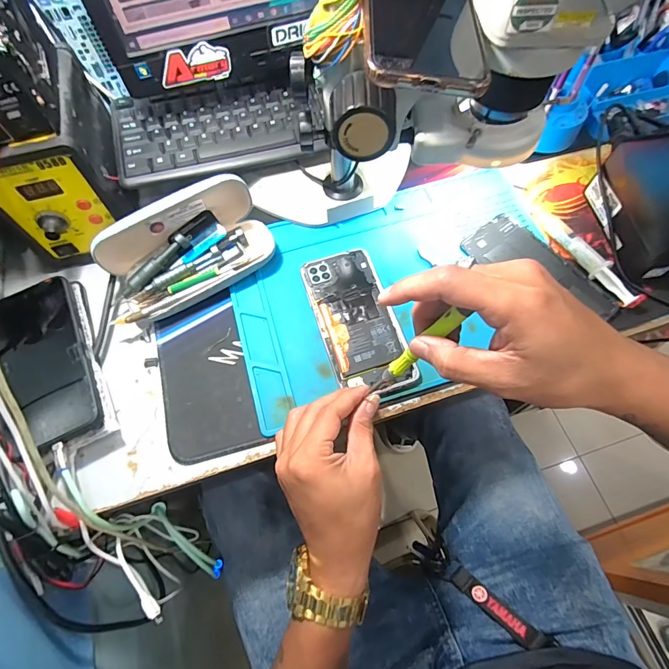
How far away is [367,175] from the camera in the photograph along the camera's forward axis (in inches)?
17.83

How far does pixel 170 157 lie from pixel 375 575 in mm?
538

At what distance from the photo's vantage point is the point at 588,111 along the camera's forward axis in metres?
0.471

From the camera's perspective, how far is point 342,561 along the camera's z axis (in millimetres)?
280

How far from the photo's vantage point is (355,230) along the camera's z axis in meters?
0.450

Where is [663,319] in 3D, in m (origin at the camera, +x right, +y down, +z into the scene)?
(0.331, -0.015, 0.403)

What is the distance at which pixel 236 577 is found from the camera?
47.6 centimetres

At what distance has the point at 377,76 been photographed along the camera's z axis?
0.244 meters

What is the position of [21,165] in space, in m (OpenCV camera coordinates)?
(-0.262, -0.141, 0.335)

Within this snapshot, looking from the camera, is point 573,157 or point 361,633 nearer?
point 361,633

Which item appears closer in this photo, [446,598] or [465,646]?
[465,646]

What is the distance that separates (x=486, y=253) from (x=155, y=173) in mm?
362

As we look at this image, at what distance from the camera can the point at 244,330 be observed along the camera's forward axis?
15.77 inches

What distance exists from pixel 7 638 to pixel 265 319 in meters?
0.325

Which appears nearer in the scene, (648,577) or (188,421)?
(188,421)

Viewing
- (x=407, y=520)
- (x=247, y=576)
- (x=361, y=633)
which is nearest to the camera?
(x=361, y=633)

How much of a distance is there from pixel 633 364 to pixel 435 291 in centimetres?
11.7

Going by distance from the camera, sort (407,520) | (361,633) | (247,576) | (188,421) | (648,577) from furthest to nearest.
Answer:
1. (407,520)
2. (648,577)
3. (247,576)
4. (361,633)
5. (188,421)

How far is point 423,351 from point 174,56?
378 mm

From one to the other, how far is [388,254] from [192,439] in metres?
0.270

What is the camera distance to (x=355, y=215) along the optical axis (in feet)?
1.484

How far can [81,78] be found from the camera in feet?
1.330

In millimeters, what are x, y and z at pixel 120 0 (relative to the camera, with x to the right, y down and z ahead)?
(-186, -290, 347)
